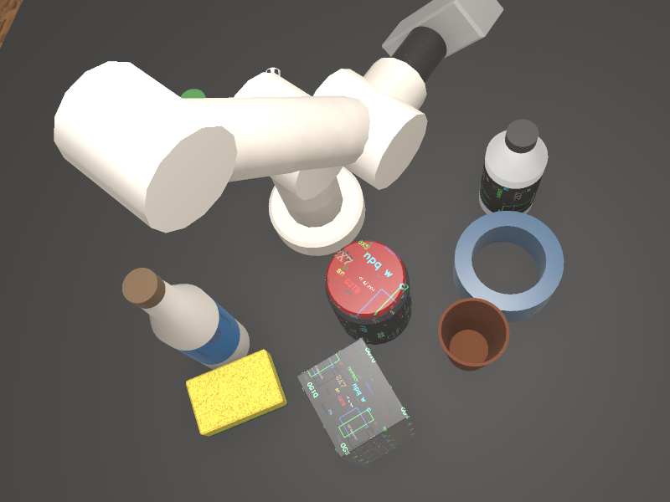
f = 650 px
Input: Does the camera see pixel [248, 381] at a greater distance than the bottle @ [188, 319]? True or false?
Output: true
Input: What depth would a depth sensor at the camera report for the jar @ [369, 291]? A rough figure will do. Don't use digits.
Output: sixty-one centimetres
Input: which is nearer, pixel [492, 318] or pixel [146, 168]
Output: pixel [146, 168]
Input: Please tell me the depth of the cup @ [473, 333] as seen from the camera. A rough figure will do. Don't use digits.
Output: seventy centimetres
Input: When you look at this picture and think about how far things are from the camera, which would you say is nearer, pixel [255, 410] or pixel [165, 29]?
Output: pixel [255, 410]
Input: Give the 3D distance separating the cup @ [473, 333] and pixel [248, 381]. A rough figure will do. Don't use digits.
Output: twenty-five centimetres
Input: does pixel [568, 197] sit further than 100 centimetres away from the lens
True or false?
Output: false
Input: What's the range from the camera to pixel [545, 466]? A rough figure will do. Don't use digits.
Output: sixty-five centimetres
